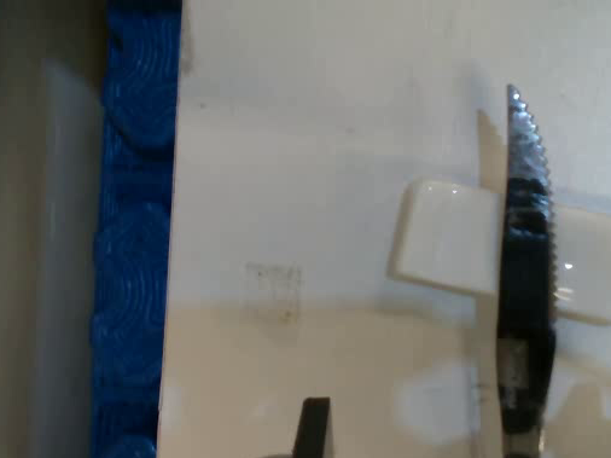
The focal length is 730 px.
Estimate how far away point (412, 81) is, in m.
0.24
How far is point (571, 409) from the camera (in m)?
0.24
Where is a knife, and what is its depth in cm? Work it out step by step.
Position in the image: (525, 314)
Edges: (498, 309), (554, 309)
Size in the image = 554 - 498 = 56 px
True size ~ 1.7 cm
Depth = focal length * true size / size in the image = 730 * 1.7 / 56 = 22.2 cm
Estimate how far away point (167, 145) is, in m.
0.46
